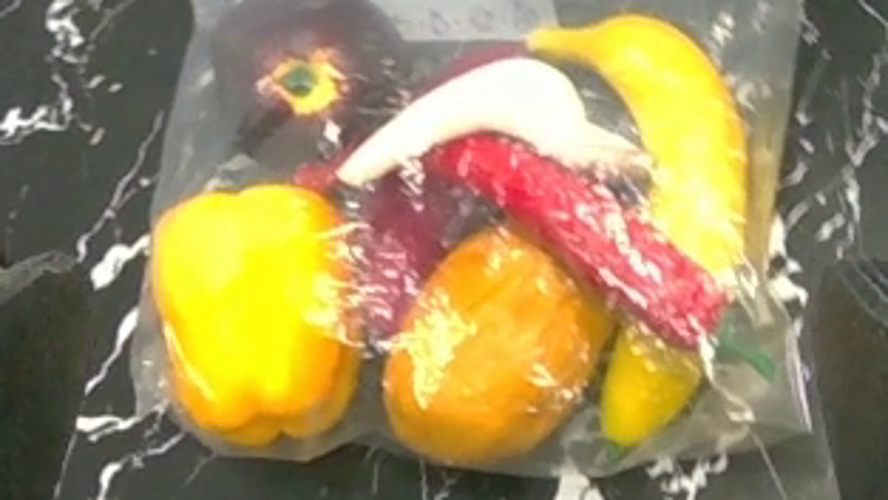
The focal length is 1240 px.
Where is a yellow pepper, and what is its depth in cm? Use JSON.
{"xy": [245, 299], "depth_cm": 39.2}
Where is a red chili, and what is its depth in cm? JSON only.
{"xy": [591, 228], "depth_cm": 37.2}
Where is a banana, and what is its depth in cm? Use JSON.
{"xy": [690, 112], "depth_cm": 41.3}
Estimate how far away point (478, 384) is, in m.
0.374
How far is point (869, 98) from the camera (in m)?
0.435
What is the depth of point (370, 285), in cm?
38.4
